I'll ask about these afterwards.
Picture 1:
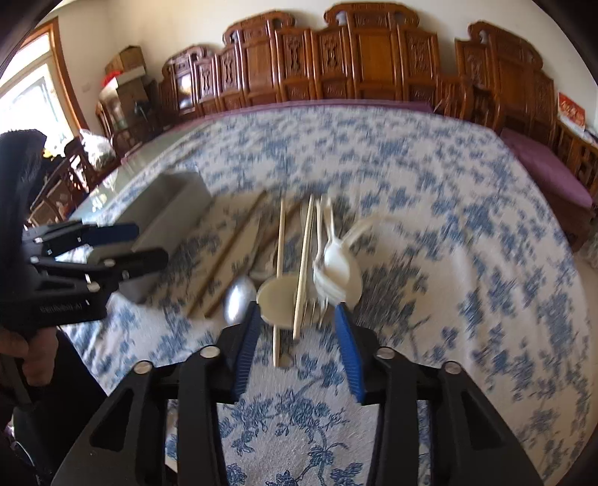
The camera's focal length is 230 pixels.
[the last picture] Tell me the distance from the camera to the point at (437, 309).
17.1 centimetres
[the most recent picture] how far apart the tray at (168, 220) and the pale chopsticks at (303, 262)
18.0 centimetres
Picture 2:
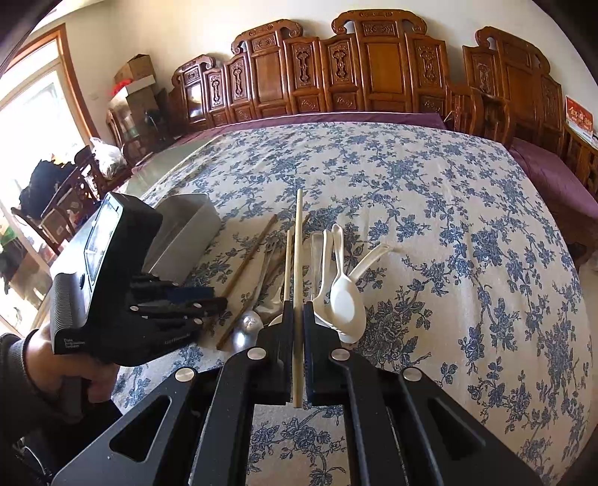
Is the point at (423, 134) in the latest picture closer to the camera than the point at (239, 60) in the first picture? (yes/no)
Yes
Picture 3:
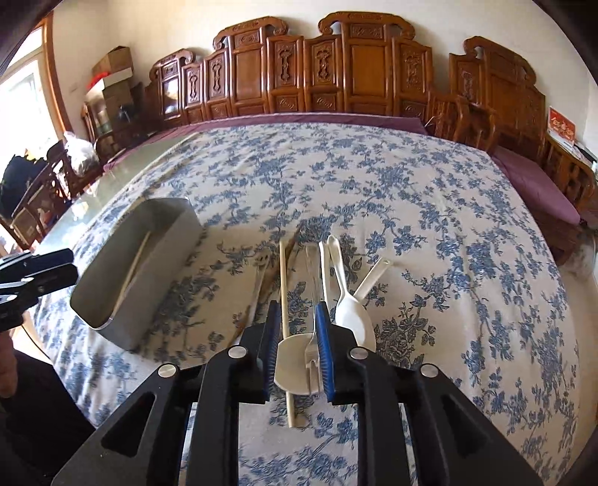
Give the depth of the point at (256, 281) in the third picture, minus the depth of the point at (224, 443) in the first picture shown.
12.2 centimetres
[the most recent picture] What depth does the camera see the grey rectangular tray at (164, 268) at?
23.8 centimetres
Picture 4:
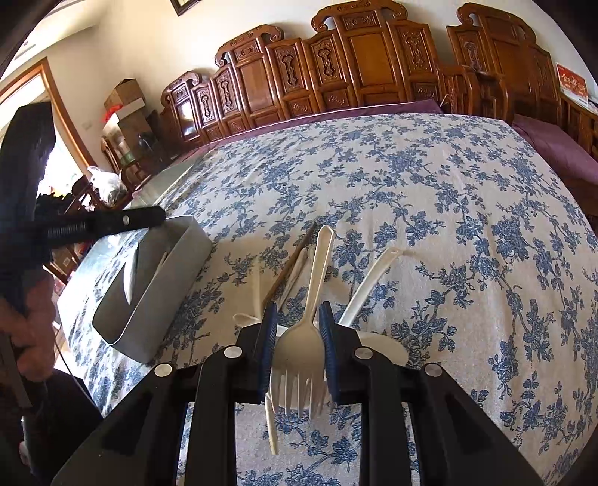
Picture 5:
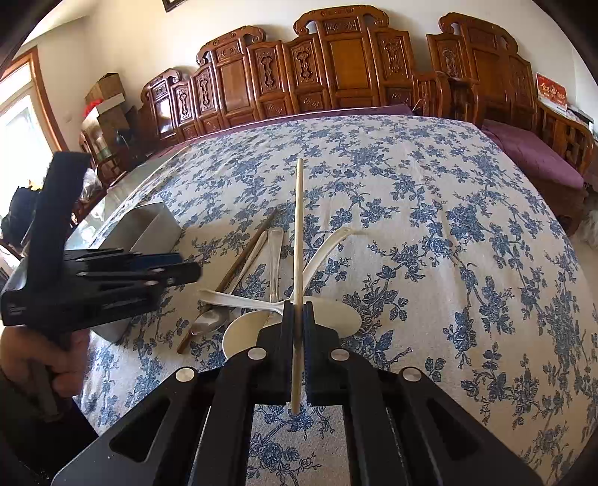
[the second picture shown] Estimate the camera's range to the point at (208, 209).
31.4 centimetres
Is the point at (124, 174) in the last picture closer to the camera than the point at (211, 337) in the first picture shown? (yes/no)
No
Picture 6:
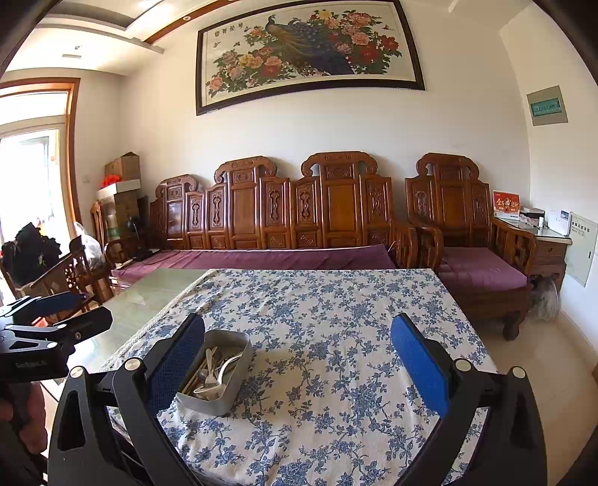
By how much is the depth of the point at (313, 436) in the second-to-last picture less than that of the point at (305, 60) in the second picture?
87.6 centimetres
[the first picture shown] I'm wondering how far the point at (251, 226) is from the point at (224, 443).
24.0 centimetres
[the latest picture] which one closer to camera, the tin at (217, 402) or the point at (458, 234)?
The tin at (217, 402)
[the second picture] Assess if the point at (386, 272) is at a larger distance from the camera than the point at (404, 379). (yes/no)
Yes
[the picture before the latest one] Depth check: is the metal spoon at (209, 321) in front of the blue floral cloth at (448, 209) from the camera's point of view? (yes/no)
Yes
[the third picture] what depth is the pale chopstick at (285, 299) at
22.7 centimetres
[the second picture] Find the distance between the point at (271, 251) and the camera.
29.2 centimetres
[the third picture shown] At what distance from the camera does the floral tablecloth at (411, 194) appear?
32.6 centimetres
